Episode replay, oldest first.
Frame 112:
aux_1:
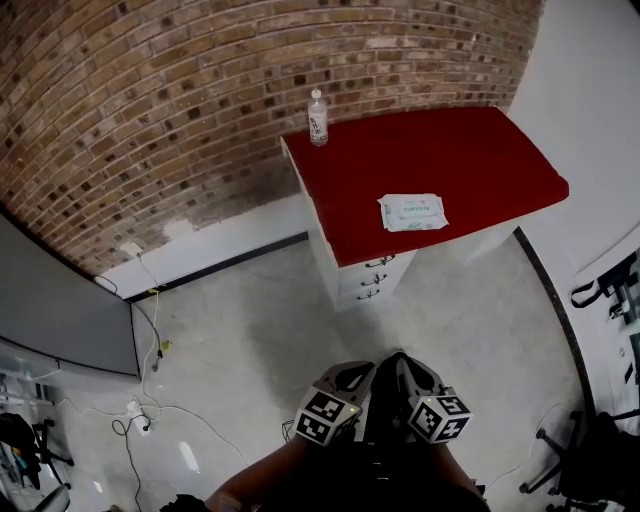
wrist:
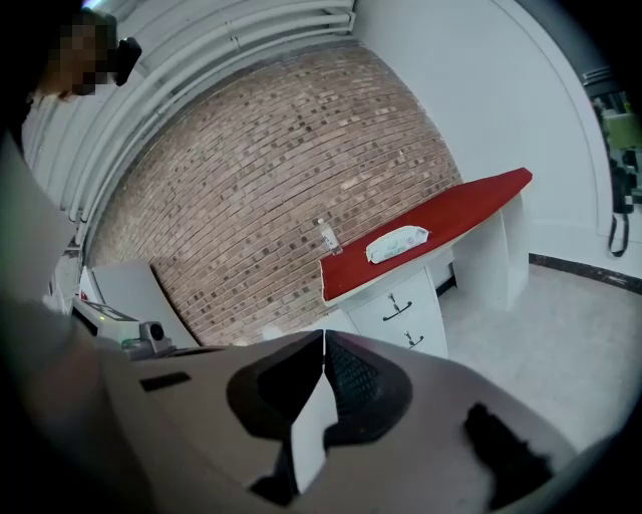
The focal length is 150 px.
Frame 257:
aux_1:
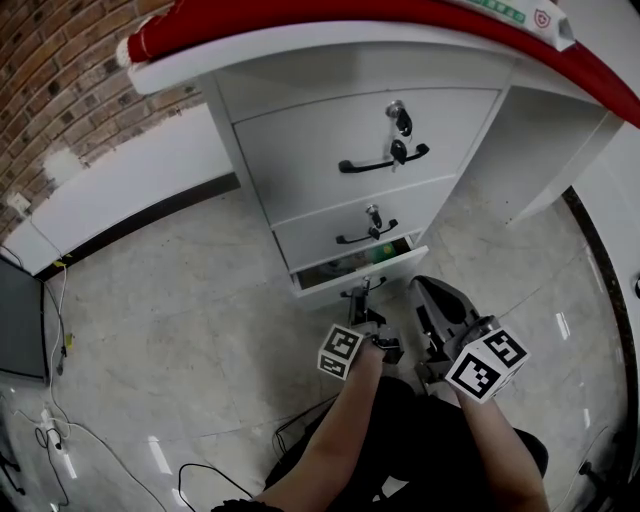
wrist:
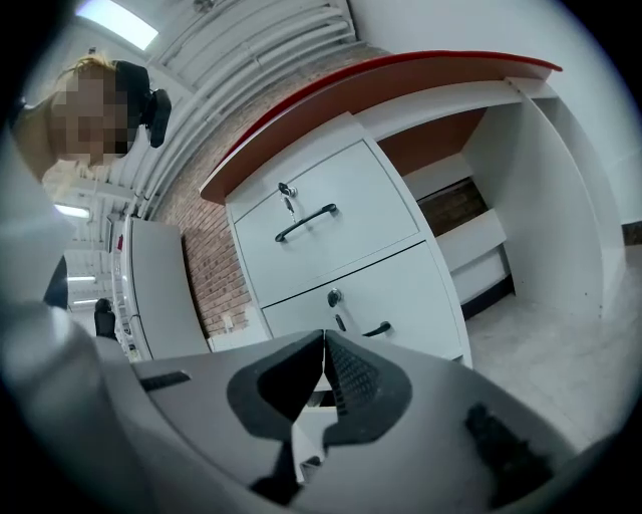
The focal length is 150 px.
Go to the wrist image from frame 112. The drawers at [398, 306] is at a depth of 48 centimeters.
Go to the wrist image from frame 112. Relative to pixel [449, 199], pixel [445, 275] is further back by 33 centimeters.
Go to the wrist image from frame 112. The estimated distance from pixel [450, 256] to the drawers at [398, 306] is 80 centimeters.
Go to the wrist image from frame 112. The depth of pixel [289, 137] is 85 centimeters.
